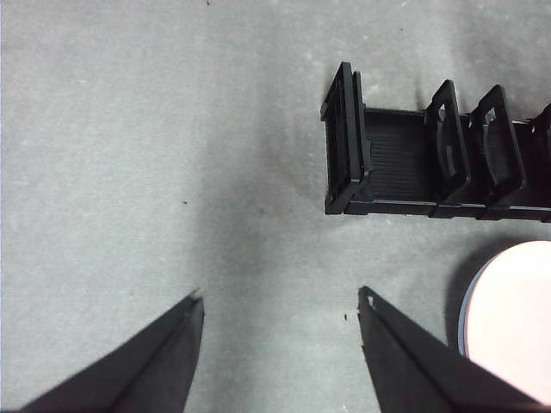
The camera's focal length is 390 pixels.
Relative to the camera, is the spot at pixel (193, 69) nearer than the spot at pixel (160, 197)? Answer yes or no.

No.

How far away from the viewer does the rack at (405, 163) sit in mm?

Around 417 millimetres.

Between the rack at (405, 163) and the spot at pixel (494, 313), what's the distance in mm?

Around 167 millimetres.

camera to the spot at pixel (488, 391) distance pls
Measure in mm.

Around 70 millimetres.

